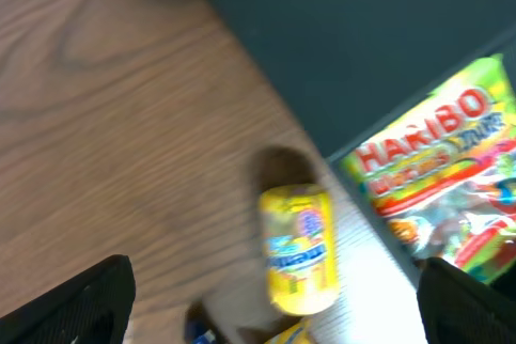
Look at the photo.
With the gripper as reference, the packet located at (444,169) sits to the right.
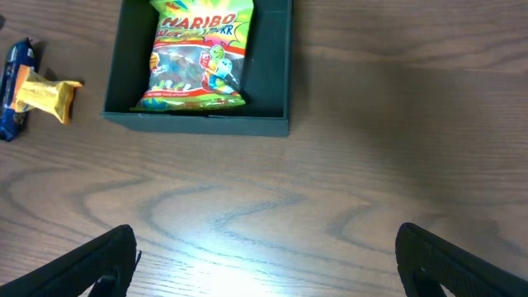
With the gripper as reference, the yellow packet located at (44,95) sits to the left.
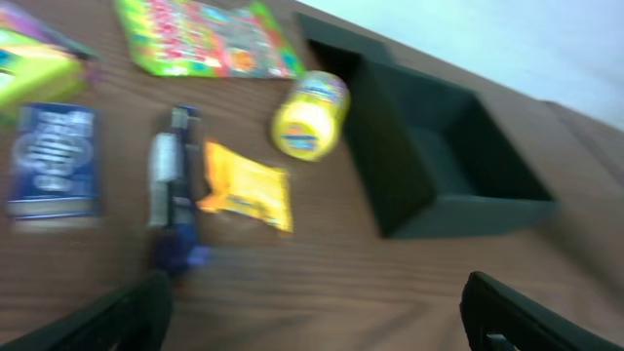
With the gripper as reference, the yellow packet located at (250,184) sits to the left.
